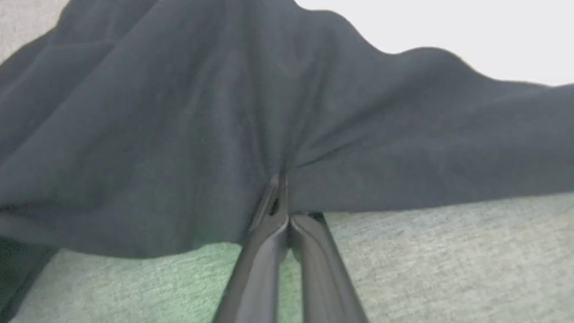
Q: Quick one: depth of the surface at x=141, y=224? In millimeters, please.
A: It's about 104 millimeters away.
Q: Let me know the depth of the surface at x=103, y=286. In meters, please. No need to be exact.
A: Estimated at 0.10 meters.
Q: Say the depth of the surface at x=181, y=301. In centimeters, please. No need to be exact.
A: Its depth is about 10 centimeters.
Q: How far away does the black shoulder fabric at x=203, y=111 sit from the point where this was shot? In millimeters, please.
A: Maybe 112 millimeters.
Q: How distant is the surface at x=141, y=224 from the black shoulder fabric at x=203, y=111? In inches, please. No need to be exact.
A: Estimated: 2 inches.
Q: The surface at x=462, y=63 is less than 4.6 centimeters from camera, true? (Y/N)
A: N
